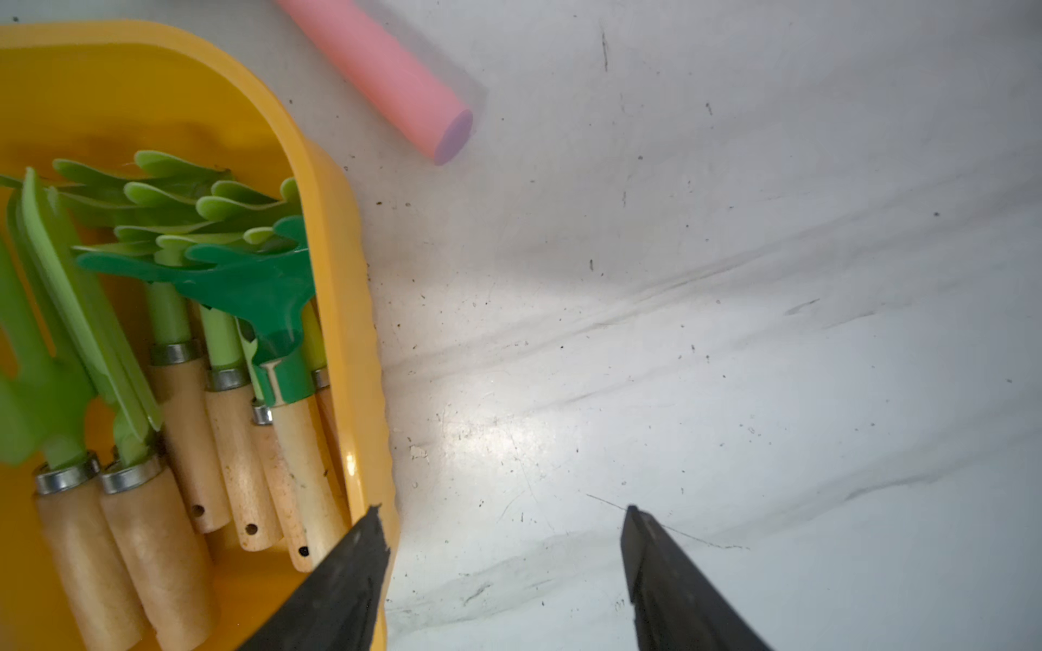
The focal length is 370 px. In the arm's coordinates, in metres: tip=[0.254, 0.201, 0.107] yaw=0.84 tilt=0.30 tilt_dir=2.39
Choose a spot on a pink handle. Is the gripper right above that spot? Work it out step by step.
Pink handle: pixel (414, 100)
Spot straight below the gripper: (510, 399)
Gap right in the picture ≈ -0.039 m
Gap up in the picture ≈ 0.123 m
Picture right, in the arm's axes = (cos(yaw), sin(yaw)) = (cos(0.84), sin(0.84)) = (0.667, 0.745)
Picture up, in the arm's axes = (-sin(yaw), cos(yaw)) = (-0.745, 0.667)
Move = gap right × picture right + gap up × picture up = -0.039 × (0.667, 0.745) + 0.123 × (-0.745, 0.667) = (-0.118, 0.053) m
Goal = tip + move = (0.254, 0.201) + (-0.118, 0.053) = (0.136, 0.254) m
Distance to move = √((-0.118)² + 0.053²) = 0.129 m
Lined up (within 0.02 m)? 0.129 ≥ 0.02, so no
